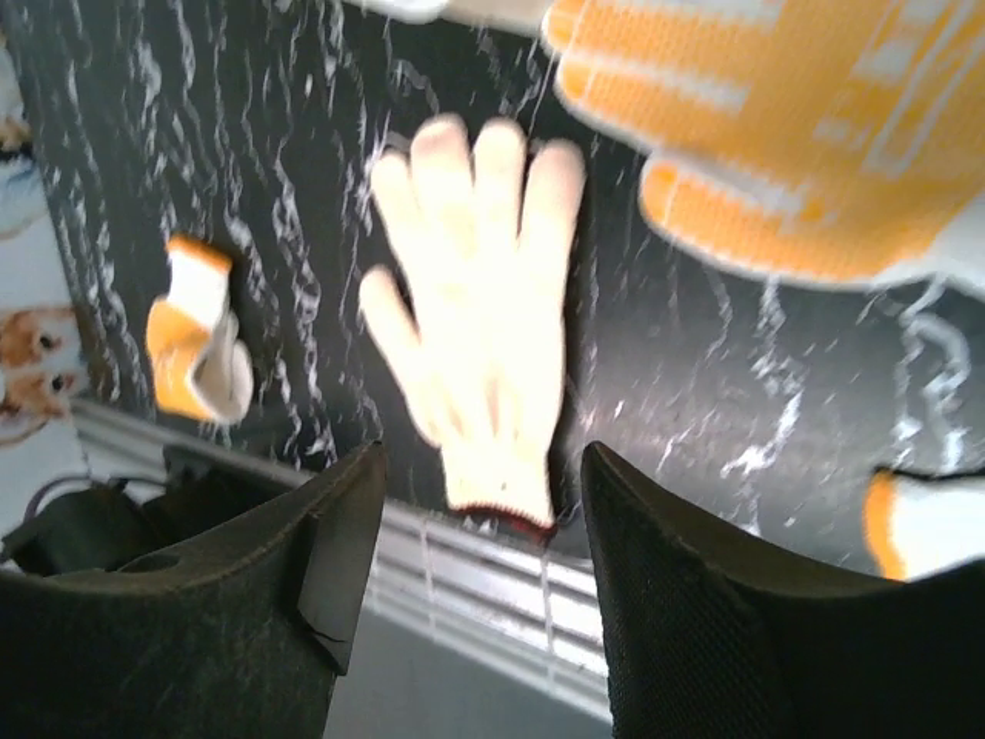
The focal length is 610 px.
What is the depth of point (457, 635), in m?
0.394
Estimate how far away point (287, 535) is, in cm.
8.7
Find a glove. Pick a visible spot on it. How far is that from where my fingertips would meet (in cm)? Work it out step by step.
Where the fingertips would meet: at (483, 455), depth: about 14.9 cm
Glove: at (477, 361), depth: about 31.7 cm
Ahead = object depth - fingertip depth = 31.7 - 14.9 = 16.8 cm
Right of the fingertips: about -0.6 cm
Down from the fingertips: about -2.7 cm
Distance = sqrt(ahead^2 + right^2 + down^2) = sqrt(16.8^2 + (-0.6)^2 + (-2.7)^2) = 17.0 cm
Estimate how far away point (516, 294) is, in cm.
29.0
